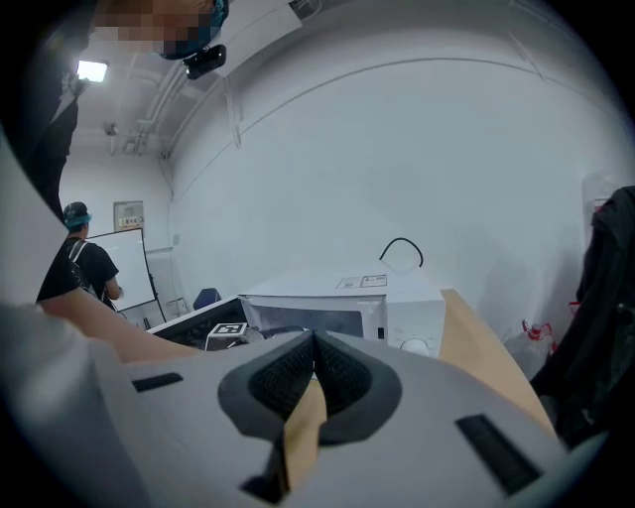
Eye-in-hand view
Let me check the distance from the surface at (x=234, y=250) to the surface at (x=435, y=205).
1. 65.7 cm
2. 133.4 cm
2. 133.4 cm
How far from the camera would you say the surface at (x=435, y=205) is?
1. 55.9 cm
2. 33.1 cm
1. 55.9 cm
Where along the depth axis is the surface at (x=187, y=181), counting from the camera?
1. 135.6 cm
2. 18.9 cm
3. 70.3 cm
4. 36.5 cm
1. 135.6 cm
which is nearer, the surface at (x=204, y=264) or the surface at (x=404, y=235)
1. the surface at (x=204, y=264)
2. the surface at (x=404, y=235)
2. the surface at (x=404, y=235)
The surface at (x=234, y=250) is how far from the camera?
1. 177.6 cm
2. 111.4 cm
2. 111.4 cm
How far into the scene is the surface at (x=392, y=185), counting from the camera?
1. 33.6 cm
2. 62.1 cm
2. 62.1 cm
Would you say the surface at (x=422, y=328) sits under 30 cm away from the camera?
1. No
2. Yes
2. Yes
